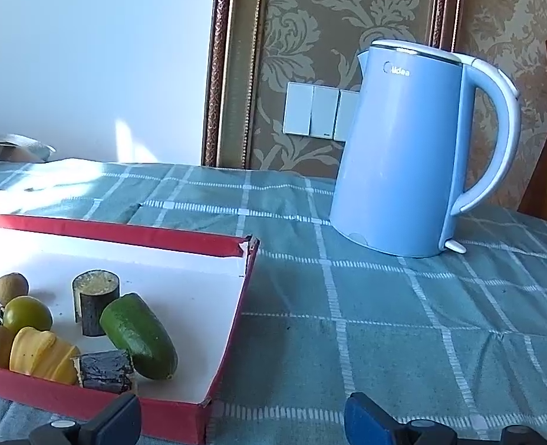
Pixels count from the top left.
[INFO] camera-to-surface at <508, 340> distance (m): 0.34
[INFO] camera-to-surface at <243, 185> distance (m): 0.63
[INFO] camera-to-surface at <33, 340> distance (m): 0.24
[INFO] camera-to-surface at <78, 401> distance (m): 0.20
